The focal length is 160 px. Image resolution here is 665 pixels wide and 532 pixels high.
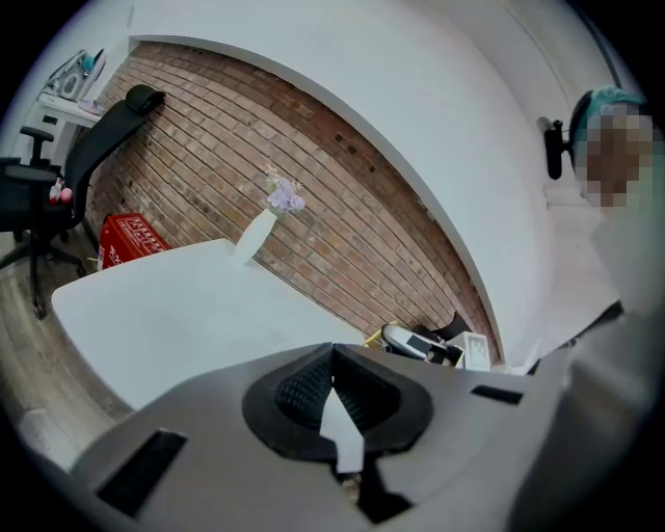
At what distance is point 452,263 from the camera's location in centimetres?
79.4

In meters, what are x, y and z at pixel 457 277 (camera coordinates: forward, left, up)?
(0.830, -0.779, -0.077)

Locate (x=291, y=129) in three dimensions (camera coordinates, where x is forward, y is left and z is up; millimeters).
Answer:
(512, 171, 559)

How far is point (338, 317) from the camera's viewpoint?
2.484 ft

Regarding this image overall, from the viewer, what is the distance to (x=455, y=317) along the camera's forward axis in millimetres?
696

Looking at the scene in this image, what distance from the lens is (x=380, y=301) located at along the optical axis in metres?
0.774

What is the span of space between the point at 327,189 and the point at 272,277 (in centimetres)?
42.5

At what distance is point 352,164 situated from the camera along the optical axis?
0.587 metres

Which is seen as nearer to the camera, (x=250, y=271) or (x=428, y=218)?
(x=250, y=271)

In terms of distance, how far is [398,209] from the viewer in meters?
0.665

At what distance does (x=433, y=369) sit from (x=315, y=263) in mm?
622

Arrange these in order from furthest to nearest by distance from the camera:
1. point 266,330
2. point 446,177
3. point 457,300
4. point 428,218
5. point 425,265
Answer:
point 457,300
point 425,265
point 428,218
point 446,177
point 266,330

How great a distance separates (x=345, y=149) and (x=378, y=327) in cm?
89.3

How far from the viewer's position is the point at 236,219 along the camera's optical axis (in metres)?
0.571

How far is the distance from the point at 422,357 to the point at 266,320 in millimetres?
375

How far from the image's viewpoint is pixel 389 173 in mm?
616

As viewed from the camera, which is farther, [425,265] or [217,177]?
[425,265]

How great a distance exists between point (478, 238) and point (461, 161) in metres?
0.385

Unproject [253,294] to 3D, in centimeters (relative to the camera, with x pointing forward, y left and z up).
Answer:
(44.3, 24.4, -8.8)

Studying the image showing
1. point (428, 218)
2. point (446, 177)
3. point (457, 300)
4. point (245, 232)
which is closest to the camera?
point (245, 232)

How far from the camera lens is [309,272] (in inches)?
26.58

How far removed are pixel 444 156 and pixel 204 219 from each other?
1.044m

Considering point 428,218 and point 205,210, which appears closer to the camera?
point 205,210
